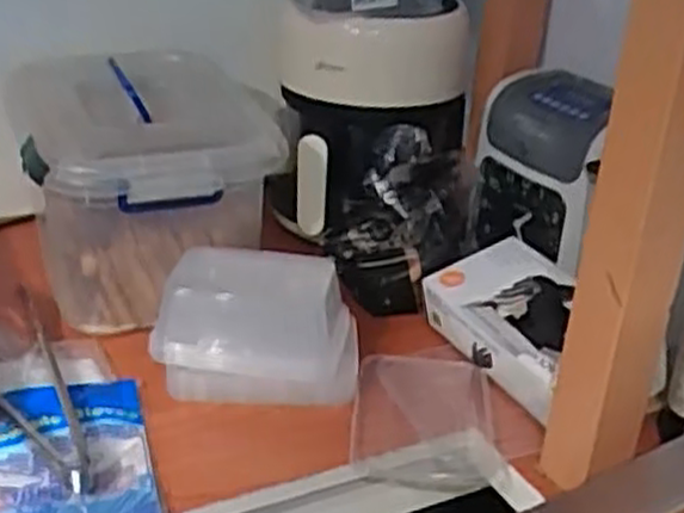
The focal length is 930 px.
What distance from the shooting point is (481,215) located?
1057mm

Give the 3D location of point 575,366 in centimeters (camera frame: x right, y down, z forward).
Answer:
(18.6, 8.8, 75.2)

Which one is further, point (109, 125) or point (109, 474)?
point (109, 125)

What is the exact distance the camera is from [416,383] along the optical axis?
0.901m

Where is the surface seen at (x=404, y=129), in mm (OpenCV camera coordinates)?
(69, -142, 1041)

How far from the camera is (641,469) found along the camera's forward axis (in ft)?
2.176

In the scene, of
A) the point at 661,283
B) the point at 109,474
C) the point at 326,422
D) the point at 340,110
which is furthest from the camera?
the point at 340,110

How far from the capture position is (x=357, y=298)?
3.295 feet

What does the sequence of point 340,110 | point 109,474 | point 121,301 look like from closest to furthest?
point 109,474, point 121,301, point 340,110

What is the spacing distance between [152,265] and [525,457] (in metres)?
0.393

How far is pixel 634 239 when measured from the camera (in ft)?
2.135

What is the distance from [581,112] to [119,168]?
1.507ft

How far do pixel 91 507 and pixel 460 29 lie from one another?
662 millimetres

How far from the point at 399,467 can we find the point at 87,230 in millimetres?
363

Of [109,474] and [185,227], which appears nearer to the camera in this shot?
[109,474]

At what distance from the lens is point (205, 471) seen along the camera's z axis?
75.4 centimetres

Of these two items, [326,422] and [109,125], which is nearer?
[326,422]

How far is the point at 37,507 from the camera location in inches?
27.64

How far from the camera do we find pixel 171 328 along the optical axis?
2.704ft

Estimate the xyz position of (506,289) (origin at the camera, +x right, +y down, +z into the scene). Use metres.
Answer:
(0.157, 0.031, 0.897)

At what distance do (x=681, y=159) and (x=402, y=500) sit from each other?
1.312ft

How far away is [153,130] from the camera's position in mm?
911

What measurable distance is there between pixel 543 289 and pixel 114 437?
1.347ft
